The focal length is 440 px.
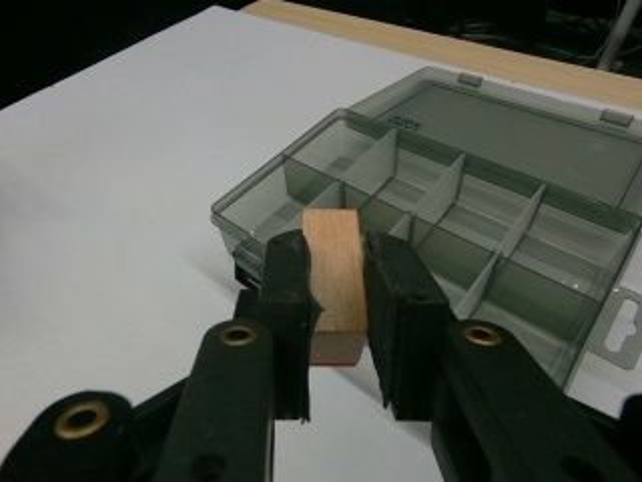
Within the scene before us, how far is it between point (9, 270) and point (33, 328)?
61 millimetres

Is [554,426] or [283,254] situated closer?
[554,426]

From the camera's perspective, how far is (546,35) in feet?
5.535

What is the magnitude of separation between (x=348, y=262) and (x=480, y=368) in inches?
1.45

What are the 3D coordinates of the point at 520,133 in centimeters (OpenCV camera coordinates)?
(15.2, -8.2, 34.2)

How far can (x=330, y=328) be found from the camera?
8.5 cm

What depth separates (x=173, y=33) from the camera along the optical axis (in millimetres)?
522

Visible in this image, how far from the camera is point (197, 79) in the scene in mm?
442

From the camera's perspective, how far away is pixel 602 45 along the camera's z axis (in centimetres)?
160.0

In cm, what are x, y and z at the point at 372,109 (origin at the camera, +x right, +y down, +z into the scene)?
(4.0, -10.3, 34.6)

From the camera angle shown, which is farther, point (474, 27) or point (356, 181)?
point (474, 27)

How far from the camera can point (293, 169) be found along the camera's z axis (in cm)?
28.4

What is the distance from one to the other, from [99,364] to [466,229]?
0.234 metres

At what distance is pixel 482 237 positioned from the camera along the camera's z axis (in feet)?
0.920

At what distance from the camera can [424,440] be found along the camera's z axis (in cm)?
20.3

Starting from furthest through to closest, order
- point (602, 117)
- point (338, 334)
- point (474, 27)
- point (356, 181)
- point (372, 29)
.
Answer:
point (474, 27) > point (372, 29) > point (602, 117) > point (356, 181) > point (338, 334)

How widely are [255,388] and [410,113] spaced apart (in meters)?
0.331
